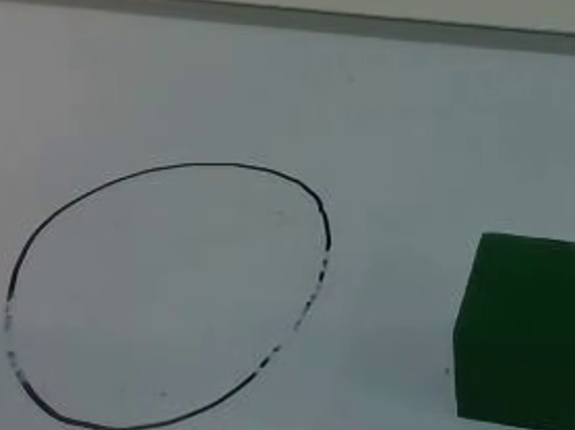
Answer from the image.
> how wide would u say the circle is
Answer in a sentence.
The physical width of the circle comes out to 126 millimeters.
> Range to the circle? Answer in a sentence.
Seen from the camera, the circle lies at a depth of 497 millimeters.
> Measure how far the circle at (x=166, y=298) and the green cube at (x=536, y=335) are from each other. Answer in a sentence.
The actual distance between the circle and the green cube is close to 167 millimeters.
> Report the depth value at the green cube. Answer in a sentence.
Relative to the camera, the green cube sits at a depth of 408 millimeters.
